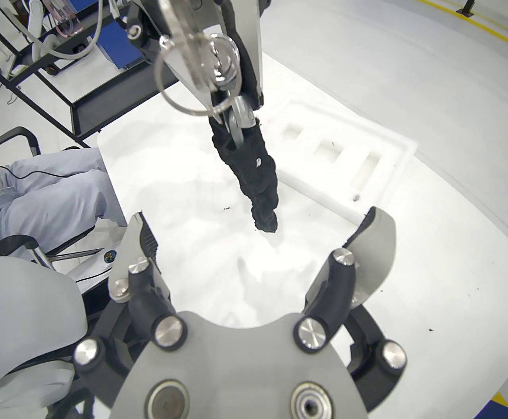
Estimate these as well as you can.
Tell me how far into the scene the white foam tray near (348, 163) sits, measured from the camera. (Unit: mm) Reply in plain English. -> From where the picture was taken, the white foam tray near (348, 163) is about 379 millimetres away.
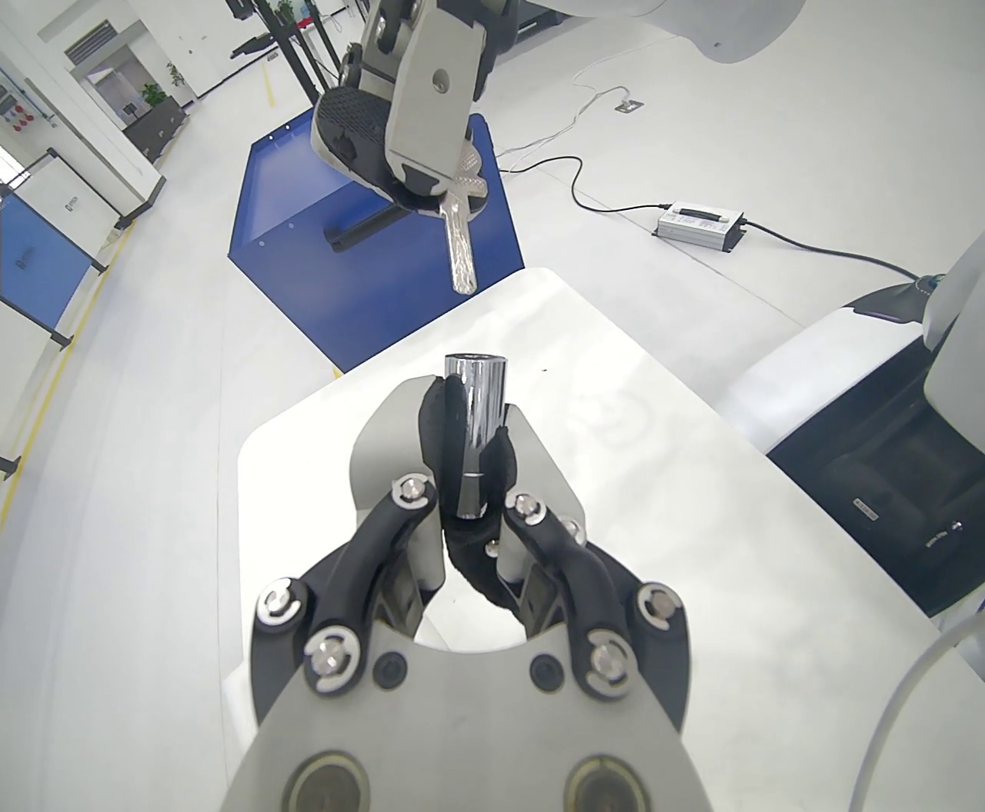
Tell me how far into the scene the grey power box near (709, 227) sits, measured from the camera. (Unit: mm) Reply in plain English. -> From where the picture was taken, the grey power box near (709, 227) is about 1252 millimetres away.
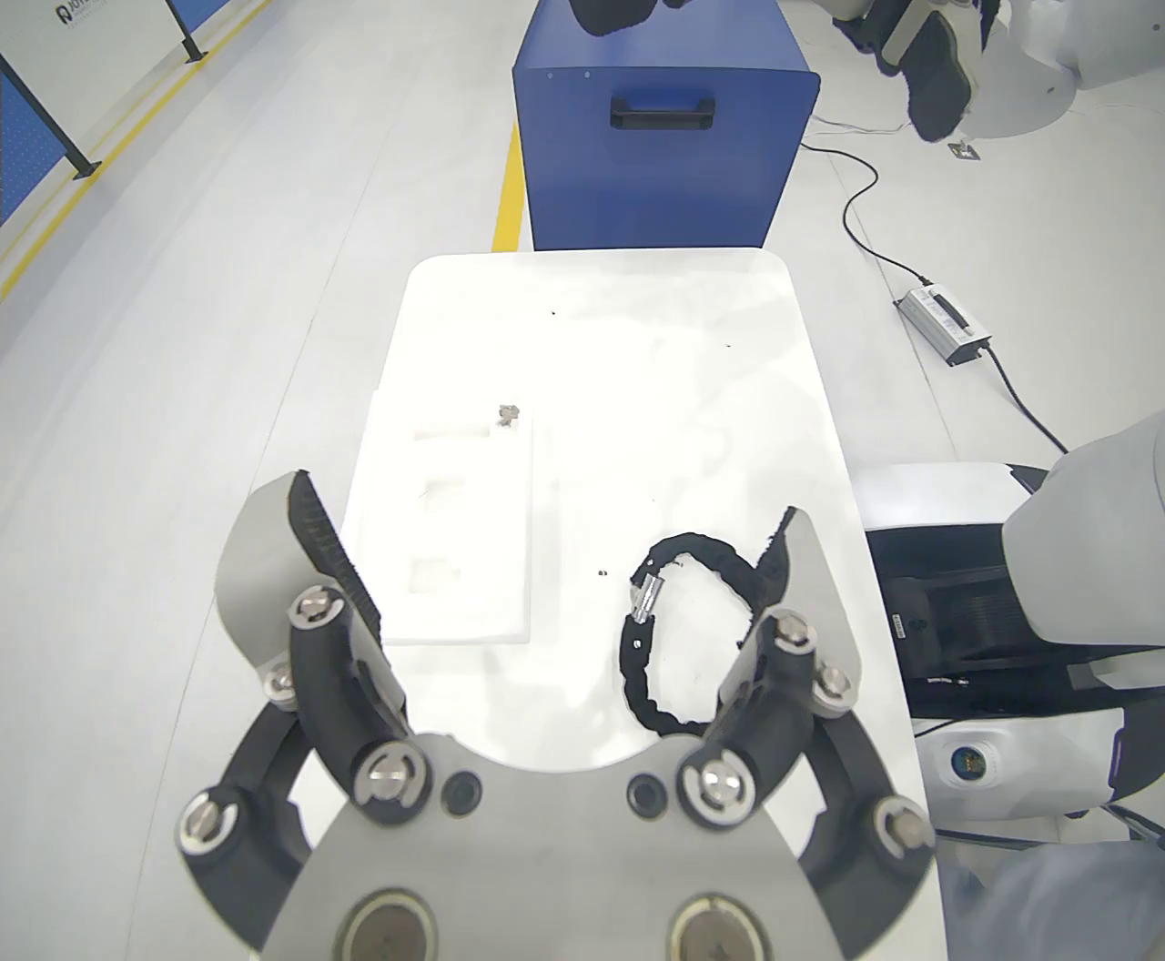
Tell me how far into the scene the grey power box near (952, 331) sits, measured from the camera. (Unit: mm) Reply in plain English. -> From where the picture was taken, the grey power box near (952, 331) is about 1267 millimetres away.
